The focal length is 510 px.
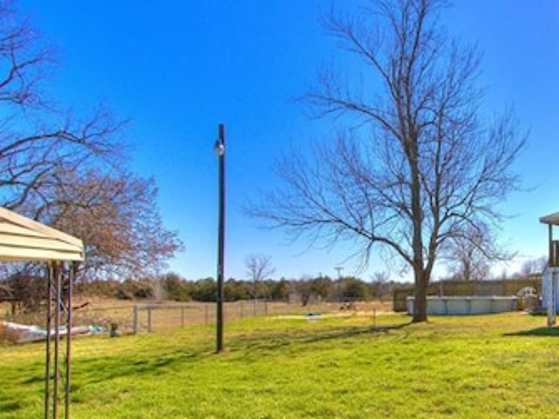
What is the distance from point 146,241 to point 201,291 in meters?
27.1

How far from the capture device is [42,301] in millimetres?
24851

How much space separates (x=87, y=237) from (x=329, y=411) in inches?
787

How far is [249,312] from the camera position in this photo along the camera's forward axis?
30.3m

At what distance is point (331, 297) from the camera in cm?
4625

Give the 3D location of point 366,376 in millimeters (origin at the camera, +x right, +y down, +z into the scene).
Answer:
(1359, 2624, 7639)

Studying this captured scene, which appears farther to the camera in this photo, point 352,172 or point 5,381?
point 352,172

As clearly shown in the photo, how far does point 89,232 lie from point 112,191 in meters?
2.09

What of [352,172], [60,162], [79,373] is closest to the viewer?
[79,373]

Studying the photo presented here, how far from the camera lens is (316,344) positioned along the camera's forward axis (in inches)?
486

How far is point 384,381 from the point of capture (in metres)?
7.18

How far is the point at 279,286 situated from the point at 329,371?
4770 centimetres

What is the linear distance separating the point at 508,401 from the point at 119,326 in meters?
18.1

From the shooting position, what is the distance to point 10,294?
2423 centimetres

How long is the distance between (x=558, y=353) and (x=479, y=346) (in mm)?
1723

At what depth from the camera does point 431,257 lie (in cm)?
1880

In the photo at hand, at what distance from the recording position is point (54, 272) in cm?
545

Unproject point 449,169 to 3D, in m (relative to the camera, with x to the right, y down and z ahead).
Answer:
(6.59, -1.53, 19.02)

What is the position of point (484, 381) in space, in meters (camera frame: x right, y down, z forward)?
(2.93, 2.47, 6.68)

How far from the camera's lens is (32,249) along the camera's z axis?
495 cm

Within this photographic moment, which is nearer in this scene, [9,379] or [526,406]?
[526,406]

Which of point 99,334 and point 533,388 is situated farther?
point 99,334

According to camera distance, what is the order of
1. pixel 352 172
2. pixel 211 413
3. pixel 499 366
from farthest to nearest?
pixel 352 172 → pixel 499 366 → pixel 211 413
